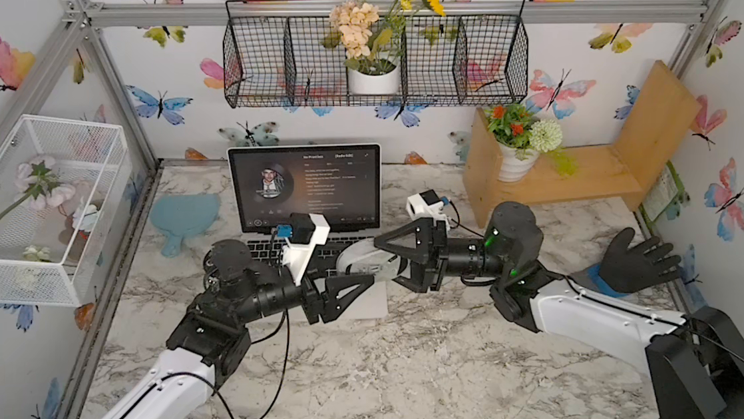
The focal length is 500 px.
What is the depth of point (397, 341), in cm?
94.3
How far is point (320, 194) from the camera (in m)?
1.037
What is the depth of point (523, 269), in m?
0.697
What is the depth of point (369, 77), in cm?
92.5
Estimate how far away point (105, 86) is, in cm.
105.7
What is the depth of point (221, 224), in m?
1.118
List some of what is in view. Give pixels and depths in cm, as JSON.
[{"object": "white ribbed flower pot", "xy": [510, 170], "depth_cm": 105.5}, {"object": "pink artificial flower with stem", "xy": [37, 184], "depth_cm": 72.4}, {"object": "wooden desktop shelf", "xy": [553, 178], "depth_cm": 109.4}, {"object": "white pot with beige flowers", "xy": [370, 41], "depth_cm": 84.9}, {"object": "green artificial plant with flowers", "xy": [516, 125], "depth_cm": 97.6}]
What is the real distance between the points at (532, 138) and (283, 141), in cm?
57.7
